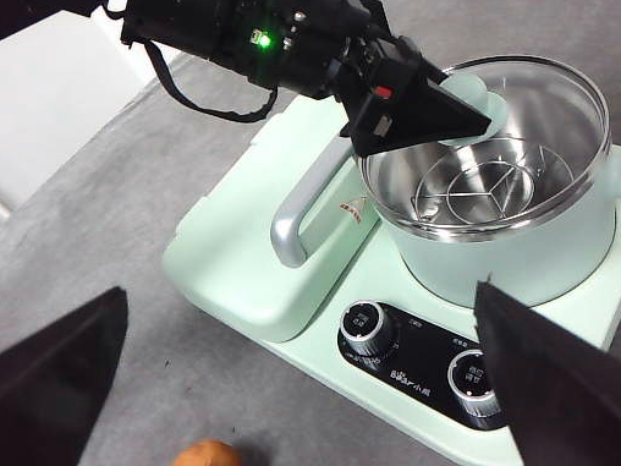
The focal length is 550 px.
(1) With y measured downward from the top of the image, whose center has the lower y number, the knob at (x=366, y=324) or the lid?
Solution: the lid
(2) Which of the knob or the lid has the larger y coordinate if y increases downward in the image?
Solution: the knob
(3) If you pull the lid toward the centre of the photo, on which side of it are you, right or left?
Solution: left
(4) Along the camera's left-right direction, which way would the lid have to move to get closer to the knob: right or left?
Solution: left
